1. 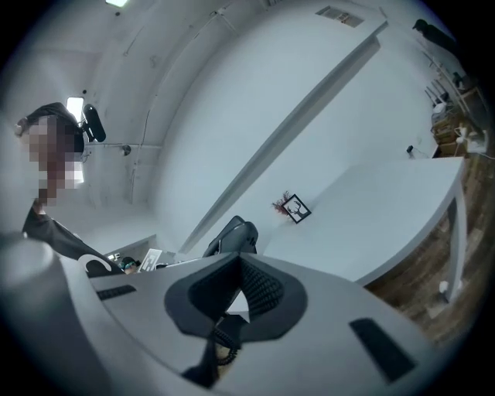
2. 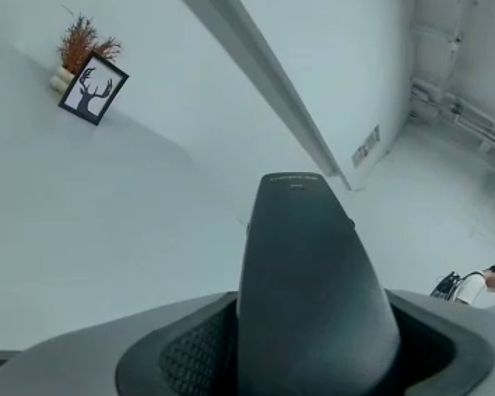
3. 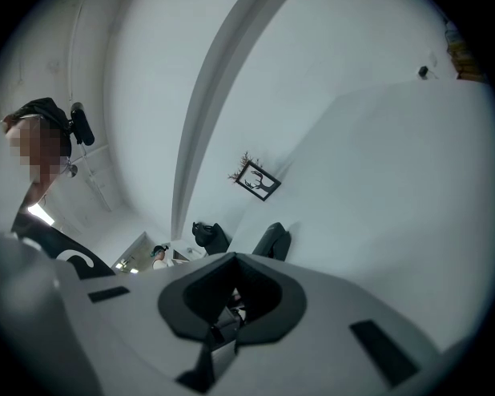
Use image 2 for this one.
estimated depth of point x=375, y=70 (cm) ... 138
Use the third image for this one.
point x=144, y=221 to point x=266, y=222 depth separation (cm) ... 161
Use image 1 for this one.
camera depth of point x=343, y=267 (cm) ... 23
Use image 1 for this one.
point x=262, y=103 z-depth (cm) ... 91
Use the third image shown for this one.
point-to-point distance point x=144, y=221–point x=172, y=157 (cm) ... 217
